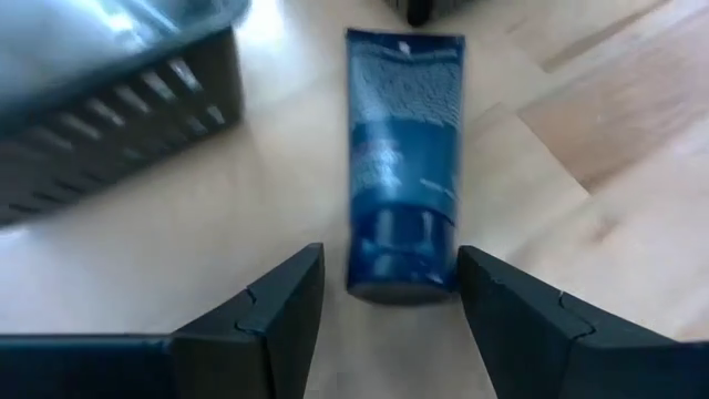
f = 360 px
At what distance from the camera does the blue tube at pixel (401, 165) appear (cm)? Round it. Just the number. 10
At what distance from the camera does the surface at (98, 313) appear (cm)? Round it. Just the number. 11
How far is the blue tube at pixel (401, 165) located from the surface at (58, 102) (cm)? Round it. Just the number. 8
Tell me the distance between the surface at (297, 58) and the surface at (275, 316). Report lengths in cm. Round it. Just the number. 11
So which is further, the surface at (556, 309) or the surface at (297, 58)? surface at (297, 58)
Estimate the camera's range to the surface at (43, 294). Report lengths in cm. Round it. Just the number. 11
